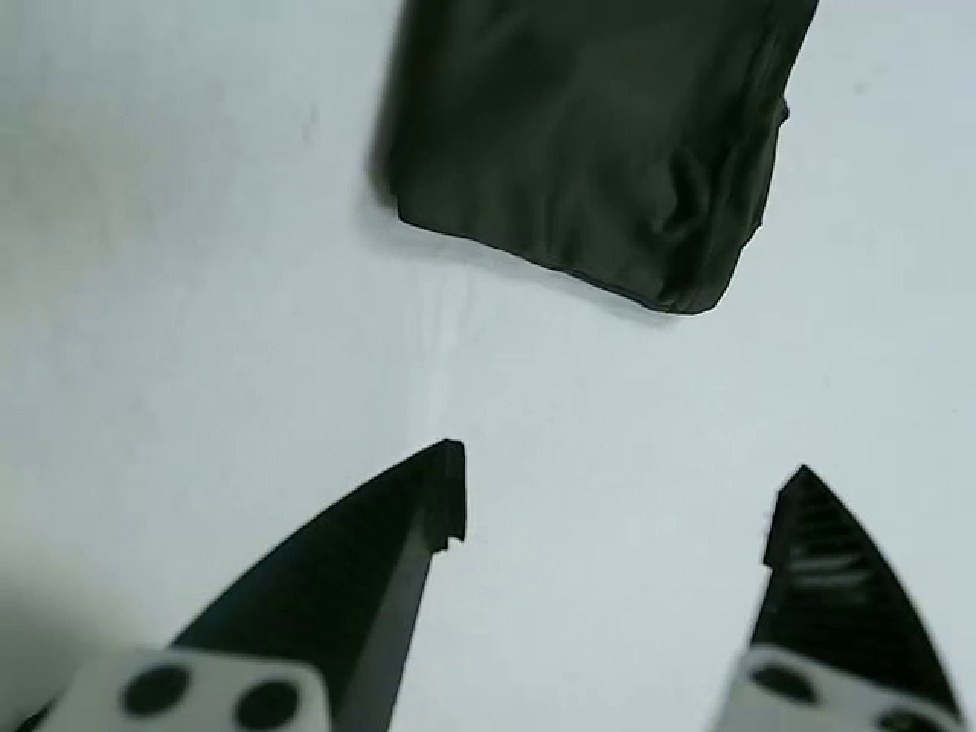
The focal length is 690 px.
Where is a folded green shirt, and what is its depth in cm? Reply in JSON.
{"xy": [595, 138], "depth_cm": 28.8}
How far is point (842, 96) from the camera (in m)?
0.349
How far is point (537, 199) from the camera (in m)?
0.284
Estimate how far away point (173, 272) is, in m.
0.270
